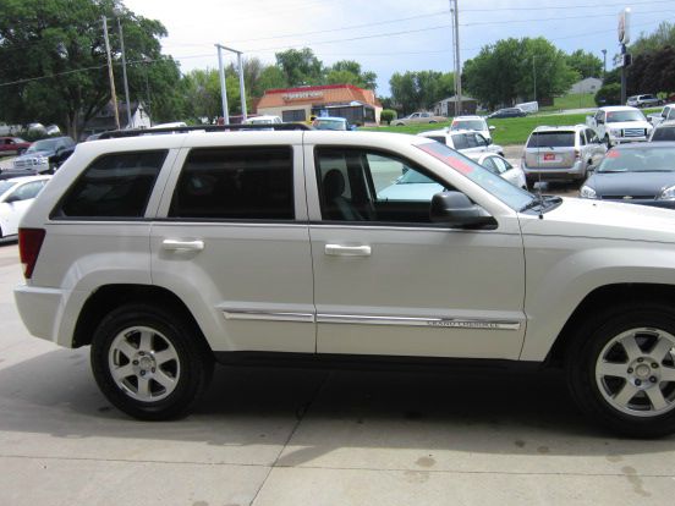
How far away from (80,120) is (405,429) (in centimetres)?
6440

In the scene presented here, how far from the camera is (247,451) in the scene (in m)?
3.86

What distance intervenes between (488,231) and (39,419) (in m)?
3.32

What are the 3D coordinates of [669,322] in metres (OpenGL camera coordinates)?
(1.84, -0.38, -3.55)

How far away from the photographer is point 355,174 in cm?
418

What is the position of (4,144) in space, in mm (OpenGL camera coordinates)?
(-28040, 9108, -55178)

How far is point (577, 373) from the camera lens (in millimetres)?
3717

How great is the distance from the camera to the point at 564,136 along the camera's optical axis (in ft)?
55.8

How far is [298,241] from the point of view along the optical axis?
154 inches

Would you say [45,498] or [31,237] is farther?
[31,237]

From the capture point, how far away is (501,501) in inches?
125

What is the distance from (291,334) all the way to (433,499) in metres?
1.31

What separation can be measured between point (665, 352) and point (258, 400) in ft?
8.79

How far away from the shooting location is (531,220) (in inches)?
145

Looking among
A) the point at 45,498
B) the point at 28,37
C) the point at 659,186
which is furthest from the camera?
the point at 28,37

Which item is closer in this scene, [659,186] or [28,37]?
[659,186]

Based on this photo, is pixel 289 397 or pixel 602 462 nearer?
pixel 602 462

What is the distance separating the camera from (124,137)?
4.51 m

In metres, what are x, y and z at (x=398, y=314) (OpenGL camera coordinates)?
(0.36, -0.36, -3.81)

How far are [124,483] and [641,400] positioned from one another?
297cm

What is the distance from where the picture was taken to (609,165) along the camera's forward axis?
11312 millimetres

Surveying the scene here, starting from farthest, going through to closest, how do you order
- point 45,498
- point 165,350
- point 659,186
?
point 659,186 > point 165,350 > point 45,498

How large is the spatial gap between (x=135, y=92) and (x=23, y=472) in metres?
62.3
